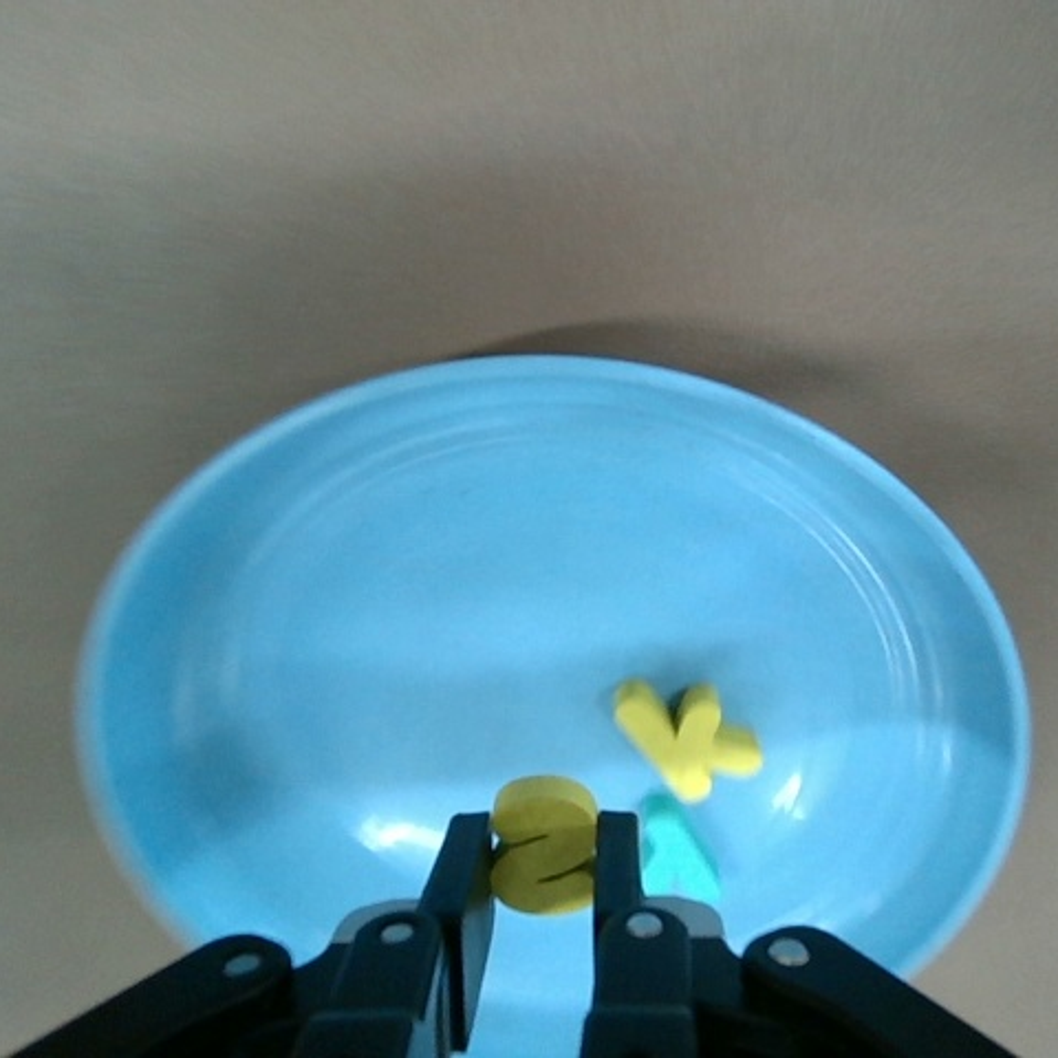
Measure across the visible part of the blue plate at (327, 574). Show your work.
Actual span ≈ 18.3 cm
Edges: (86, 651), (1020, 672)
Apparent span = √((1020 − 86)² + (672 − 651)²) = 934 px
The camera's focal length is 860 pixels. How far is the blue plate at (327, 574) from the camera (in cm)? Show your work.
Distance = focal length × actual span / apparent span = 860 × 18.3 / 934 = 16.9 cm
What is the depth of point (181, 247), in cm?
15.5
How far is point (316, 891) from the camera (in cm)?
21.8
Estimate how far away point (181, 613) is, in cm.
17.5
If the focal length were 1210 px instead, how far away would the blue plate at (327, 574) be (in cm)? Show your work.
Distance = focal length × actual span / apparent span = 1210 × 18.3 / 934 = 23.7 cm
